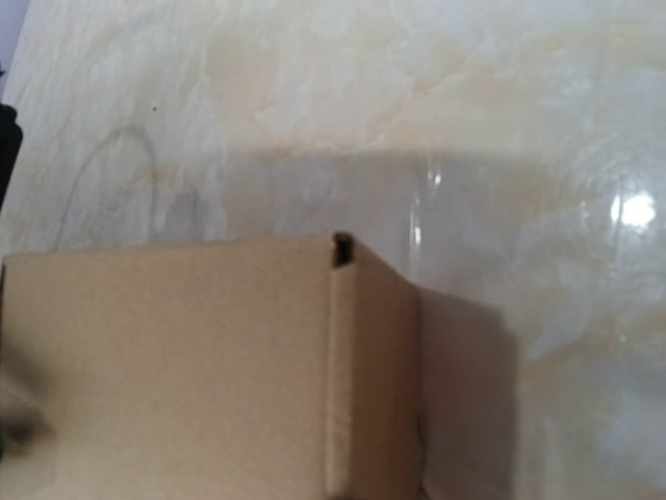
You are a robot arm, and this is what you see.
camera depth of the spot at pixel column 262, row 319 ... 10.3 centimeters.
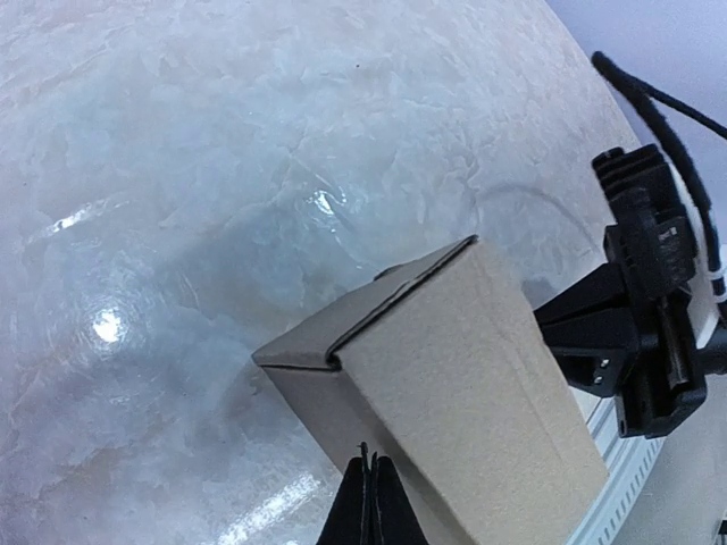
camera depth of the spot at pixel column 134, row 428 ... 14.6 centimeters.
